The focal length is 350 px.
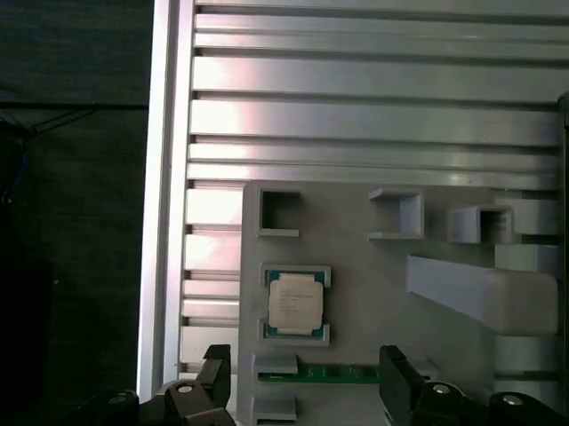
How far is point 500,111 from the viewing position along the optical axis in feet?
1.027

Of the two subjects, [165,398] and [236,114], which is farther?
[236,114]

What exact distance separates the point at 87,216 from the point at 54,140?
28.3cm

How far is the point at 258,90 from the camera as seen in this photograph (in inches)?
12.33

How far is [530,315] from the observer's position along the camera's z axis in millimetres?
160

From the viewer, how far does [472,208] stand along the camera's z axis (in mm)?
269

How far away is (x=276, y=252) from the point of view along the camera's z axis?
30.0 cm

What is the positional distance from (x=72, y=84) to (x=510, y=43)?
51.34 inches

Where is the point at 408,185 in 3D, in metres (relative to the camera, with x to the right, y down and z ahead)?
(0.109, -0.027, 0.305)

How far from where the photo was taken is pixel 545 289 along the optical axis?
0.529 ft

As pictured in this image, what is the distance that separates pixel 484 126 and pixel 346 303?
0.200m

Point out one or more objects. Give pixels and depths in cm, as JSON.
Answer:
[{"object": "grey plastic holder tray", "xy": [364, 303], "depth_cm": 29.9}, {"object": "small square silver-topped cpu", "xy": [295, 303], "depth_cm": 28.3}]

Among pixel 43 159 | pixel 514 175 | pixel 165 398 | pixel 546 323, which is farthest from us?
pixel 43 159

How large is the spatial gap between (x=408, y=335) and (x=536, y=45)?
285 millimetres

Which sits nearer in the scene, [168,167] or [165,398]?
[165,398]

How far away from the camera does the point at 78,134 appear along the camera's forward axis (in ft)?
3.839

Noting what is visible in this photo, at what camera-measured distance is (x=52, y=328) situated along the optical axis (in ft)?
3.693

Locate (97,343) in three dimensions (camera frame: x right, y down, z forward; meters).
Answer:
(-0.596, 0.408, 1.125)
